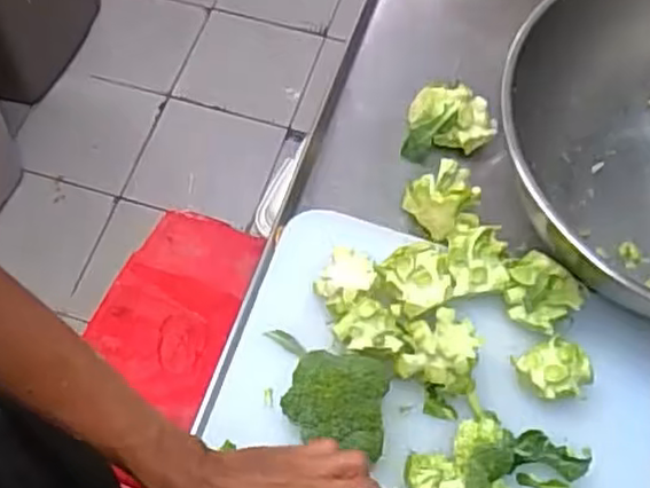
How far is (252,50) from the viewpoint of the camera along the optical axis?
2.04 meters

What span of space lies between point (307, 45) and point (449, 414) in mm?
1569

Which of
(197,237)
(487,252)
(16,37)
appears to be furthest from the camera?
(16,37)

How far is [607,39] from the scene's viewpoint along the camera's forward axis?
721 mm

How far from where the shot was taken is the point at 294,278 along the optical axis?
2.178 ft

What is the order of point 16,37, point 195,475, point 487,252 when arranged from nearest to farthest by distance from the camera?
point 195,475, point 487,252, point 16,37

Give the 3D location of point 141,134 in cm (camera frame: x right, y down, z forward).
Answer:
(-43.7, -25.9, 180.1)

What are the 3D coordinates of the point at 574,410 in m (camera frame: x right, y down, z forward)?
(0.193, 0.131, 0.617)

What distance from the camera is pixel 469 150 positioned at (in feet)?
2.47

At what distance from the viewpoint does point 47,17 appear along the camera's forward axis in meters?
1.71

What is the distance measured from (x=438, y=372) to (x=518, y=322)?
0.10 metres

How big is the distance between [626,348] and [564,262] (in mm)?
84

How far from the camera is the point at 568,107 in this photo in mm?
775

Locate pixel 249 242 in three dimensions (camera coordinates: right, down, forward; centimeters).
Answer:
(-12.4, -0.2, 123.2)

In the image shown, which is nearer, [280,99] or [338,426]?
[338,426]

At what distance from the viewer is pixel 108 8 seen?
6.747ft

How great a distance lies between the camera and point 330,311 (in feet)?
2.02

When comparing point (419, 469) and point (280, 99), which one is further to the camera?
point (280, 99)

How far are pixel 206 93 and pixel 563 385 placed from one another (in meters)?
1.64

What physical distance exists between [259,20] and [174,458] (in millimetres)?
1736

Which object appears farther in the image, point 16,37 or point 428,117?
point 16,37

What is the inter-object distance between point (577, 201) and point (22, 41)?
1.41 meters

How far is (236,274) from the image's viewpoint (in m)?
1.20
